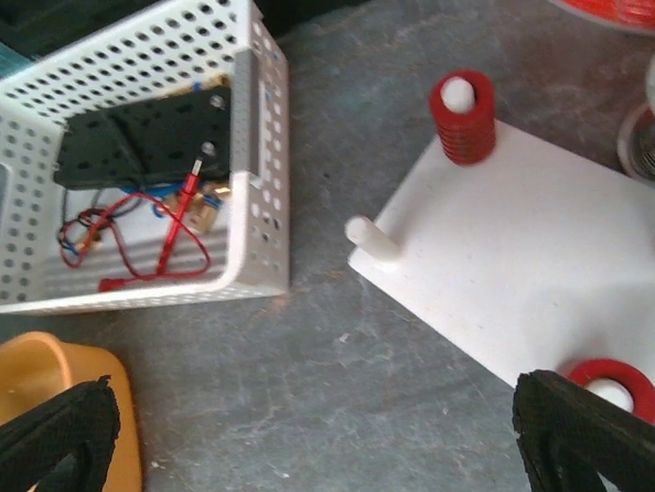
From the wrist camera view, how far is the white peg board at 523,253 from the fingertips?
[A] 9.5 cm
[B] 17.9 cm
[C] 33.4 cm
[B]
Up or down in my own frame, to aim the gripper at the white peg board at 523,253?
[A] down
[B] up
[A]
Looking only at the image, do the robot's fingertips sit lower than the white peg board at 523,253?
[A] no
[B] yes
[B]
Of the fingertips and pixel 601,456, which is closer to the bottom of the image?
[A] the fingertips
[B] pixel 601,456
[B]
